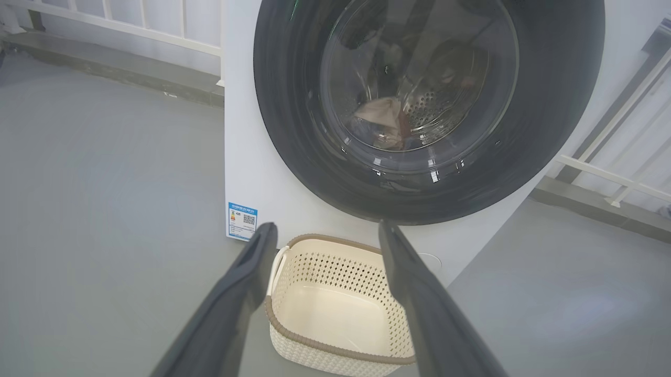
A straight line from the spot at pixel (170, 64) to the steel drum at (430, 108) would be 1.238 metres long.
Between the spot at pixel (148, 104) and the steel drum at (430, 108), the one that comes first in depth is the steel drum at (430, 108).
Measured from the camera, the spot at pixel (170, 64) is 1.167 metres away.
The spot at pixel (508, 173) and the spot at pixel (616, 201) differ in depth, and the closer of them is the spot at pixel (508, 173).
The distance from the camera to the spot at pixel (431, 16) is 0.356 metres.
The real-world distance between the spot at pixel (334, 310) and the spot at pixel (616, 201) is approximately 1.820 metres.
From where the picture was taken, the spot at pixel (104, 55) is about 1.084 metres away.
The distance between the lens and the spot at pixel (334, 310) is 0.553 metres.
